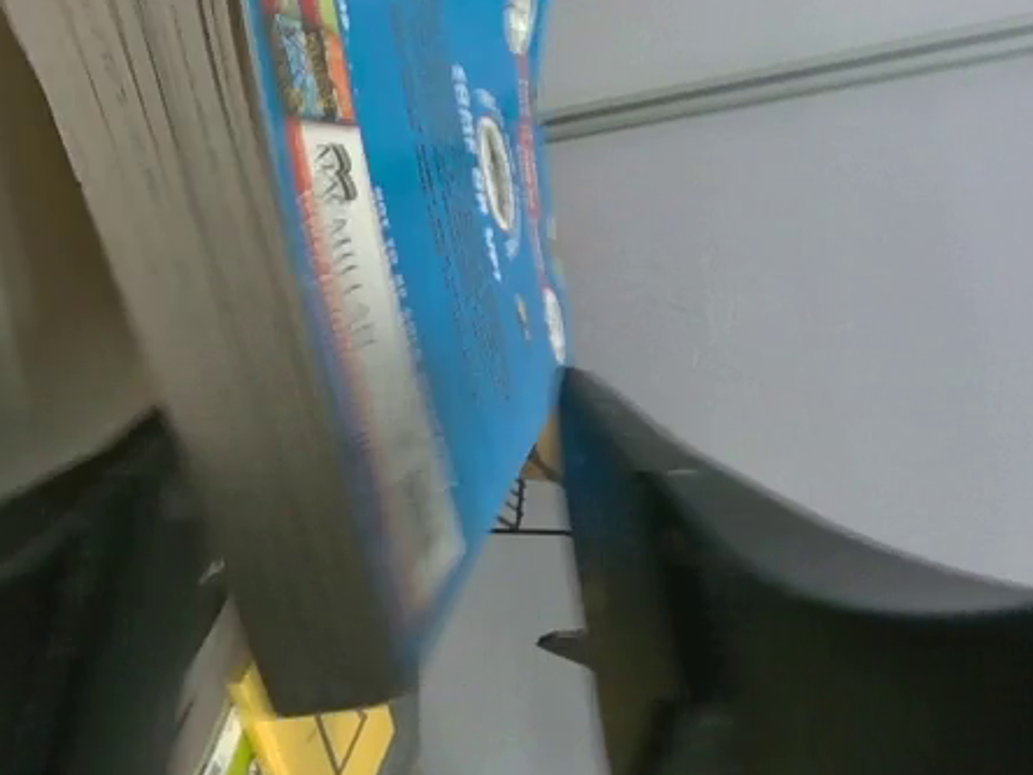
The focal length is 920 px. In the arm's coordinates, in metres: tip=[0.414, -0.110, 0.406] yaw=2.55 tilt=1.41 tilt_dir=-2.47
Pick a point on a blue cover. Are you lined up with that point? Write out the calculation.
Blue cover: pixel (443, 373)
Going straight down, the gripper lands at: (391, 392)
Gap right in the picture ≈ -0.003 m
Gap up in the picture ≈ 0.001 m
Picture right, in the arm's axes = (cos(yaw), sin(yaw)) = (cos(2.55), sin(2.55)) = (-0.830, 0.558)
Picture up, in the arm's axes = (-sin(yaw), cos(yaw)) = (-0.558, -0.830)
Move = gap right × picture right + gap up × picture up = -0.003 × (-0.830, 0.558) + 0.001 × (-0.558, -0.830) = (0.002, -0.003) m
New position = tip + move = (0.414, -0.110) + (0.002, -0.003) = (0.416, -0.113) m
Distance to move = √(0.002² + (-0.003)²) = 0.004 m
Lined up (within 0.02 m)? 0.004 < 0.02, so yes
